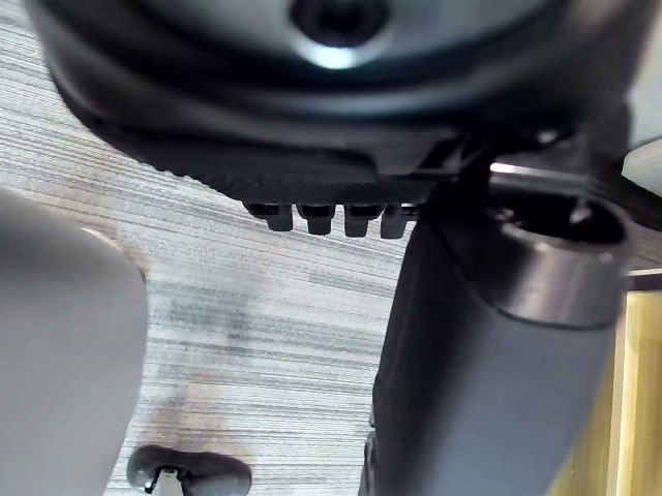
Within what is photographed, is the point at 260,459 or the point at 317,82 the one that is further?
the point at 260,459

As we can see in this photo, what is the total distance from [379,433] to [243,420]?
53.2 centimetres

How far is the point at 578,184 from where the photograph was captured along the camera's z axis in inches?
1.72

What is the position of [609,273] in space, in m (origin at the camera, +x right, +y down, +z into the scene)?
(0.033, 0.001, 0.038)

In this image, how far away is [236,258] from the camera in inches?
20.13

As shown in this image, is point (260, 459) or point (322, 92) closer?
point (322, 92)

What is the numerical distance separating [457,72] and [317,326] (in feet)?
1.761

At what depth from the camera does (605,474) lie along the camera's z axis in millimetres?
408

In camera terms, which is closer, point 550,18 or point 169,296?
point 550,18

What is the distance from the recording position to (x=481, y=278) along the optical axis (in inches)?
1.58

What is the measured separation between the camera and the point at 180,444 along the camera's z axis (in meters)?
0.471

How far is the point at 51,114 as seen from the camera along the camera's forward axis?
435 millimetres

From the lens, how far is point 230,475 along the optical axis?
1.576 feet

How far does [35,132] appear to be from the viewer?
42.8 centimetres

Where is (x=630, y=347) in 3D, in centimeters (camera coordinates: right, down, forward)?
(39.8, 11.9, 41.9)

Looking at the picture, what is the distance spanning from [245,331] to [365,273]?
24.1cm

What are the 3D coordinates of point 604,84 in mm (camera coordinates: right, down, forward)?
(31, -21, 35)

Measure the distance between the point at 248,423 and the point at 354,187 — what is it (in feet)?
1.812

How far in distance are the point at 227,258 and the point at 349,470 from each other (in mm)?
445

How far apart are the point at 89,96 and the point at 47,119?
0.576 metres

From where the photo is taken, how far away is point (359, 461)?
1.880 ft
